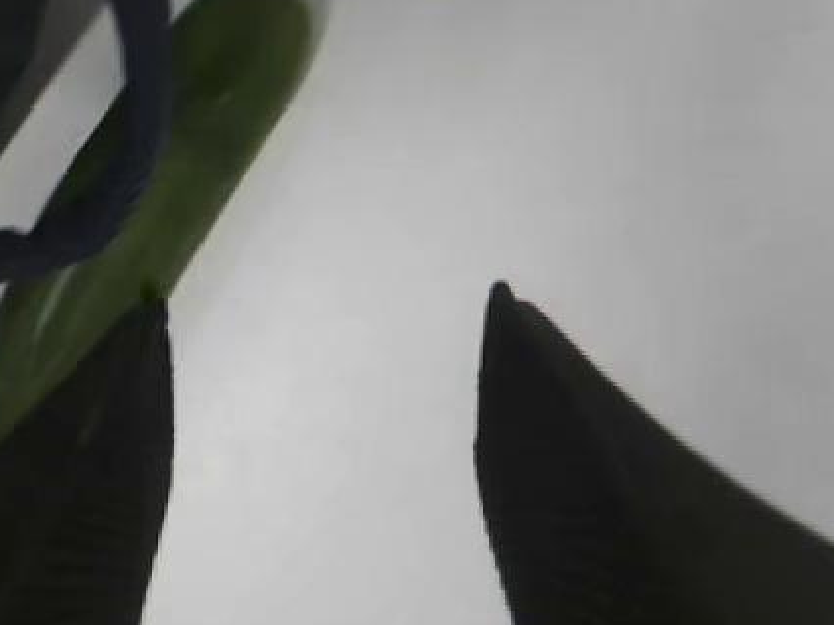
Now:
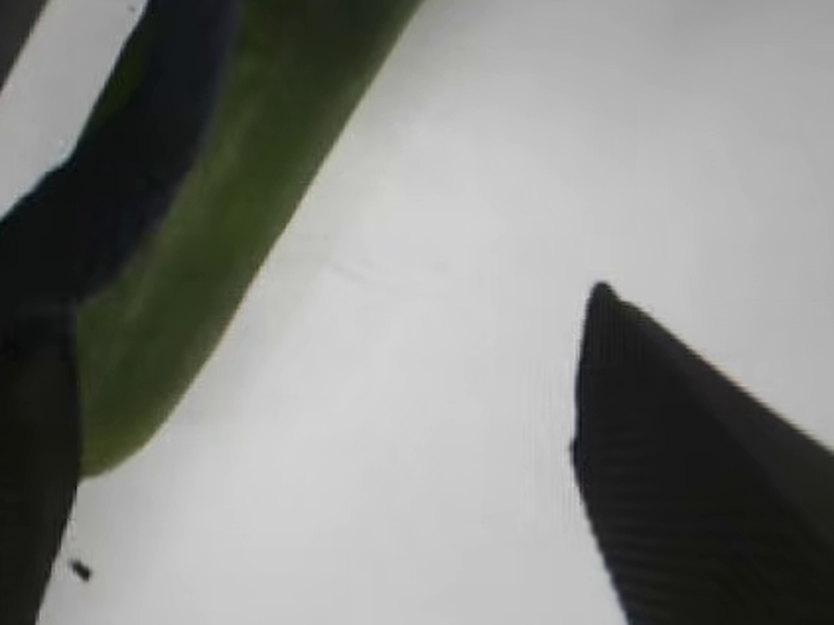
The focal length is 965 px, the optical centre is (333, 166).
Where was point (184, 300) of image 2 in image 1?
[109, 324]
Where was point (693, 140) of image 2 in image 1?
[439, 227]
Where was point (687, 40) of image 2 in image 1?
[432, 164]
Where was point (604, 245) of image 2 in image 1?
[388, 297]
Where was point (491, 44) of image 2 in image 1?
[315, 165]
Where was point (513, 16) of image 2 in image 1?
[328, 147]
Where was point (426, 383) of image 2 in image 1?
[272, 401]
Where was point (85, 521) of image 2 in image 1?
out of view
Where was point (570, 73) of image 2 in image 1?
[364, 184]
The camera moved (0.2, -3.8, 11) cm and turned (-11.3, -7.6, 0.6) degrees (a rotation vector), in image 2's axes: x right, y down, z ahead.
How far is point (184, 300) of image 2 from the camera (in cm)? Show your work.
Match in image 1: (109, 324)
Lens distortion: small
Without the rotation = (109, 324) rotated by (11.3, 7.6, -0.6) degrees = (244, 132)
Parallax in y = 132 − 300 = -168 px
Pixels from centre = 132 − 166 = -34 px
Depth = (focal length × move down − pixels from centre × move ahead) / parallax = (965 × (-3.8) − (-34) × 11) / (-168) = (-3667 − (-374)) / (-168) = -3293 / (-168) = 19.6 cm
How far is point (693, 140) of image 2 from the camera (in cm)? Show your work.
Match in image 1: (439, 227)
Lens distortion: small
Without the rotation = (439, 227) rotated by (11.3, 7.6, -0.6) degrees = (573, 33)
Parallax in x = 573 − 693 = -120 px
Pixels from centre = 573 − 333 = 240 px
Depth = (focal length × move right − pixels from centre × move ahead) / parallax = (965 × 0.2 − 240 × 11) / (-120) = (193 − 2640) / (-120) = -2447 / (-120) = 20.4 cm
